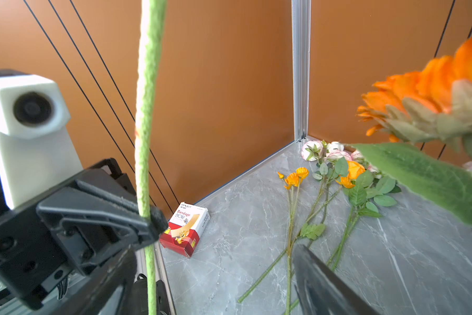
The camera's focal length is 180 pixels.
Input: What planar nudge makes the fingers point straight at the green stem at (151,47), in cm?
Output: left: 2.1; up: 9.0
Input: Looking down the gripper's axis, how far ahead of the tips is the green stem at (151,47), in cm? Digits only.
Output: 0.9
